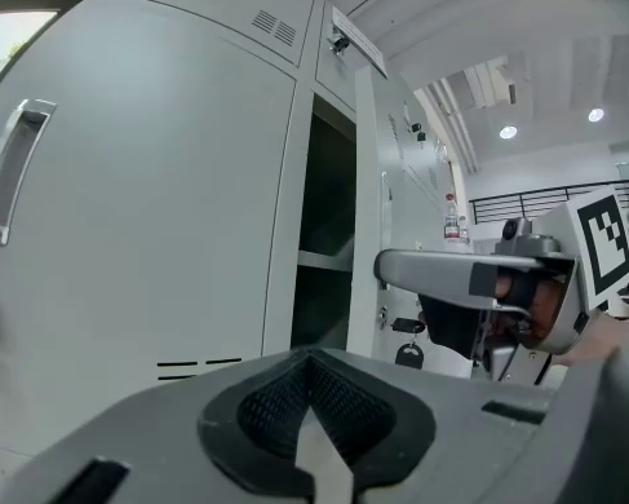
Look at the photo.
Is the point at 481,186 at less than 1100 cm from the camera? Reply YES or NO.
YES
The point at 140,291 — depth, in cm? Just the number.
10.0
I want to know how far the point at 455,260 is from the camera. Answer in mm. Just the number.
100
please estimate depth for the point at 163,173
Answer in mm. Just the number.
113
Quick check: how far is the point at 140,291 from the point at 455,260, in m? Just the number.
0.198
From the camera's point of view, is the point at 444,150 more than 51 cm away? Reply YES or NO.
YES
